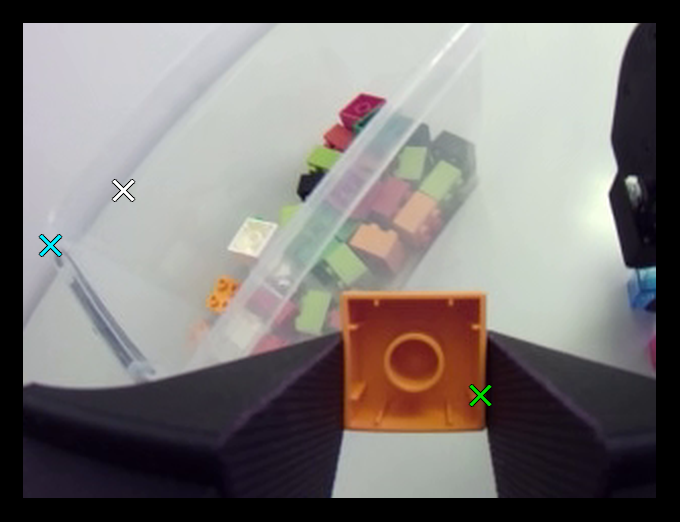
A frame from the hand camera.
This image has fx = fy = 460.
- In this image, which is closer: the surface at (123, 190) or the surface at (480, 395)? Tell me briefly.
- The surface at (480, 395) is closer.
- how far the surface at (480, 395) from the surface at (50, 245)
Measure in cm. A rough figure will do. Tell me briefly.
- 27 cm or so.
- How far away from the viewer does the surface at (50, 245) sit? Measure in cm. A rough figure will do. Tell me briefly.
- 25 cm from the camera.
